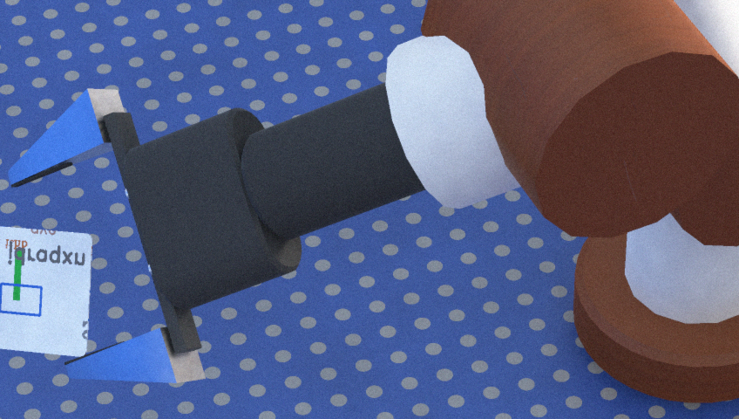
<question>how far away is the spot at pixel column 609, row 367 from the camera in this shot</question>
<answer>147 cm</answer>
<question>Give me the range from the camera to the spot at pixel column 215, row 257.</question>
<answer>121 cm</answer>
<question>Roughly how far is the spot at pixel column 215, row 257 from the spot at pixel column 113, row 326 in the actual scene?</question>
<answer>30 cm</answer>
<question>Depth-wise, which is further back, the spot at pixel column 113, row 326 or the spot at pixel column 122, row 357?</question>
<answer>The spot at pixel column 113, row 326</answer>
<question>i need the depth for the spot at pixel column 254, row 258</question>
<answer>121 cm</answer>
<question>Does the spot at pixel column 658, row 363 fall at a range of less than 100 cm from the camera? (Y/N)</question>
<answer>N</answer>
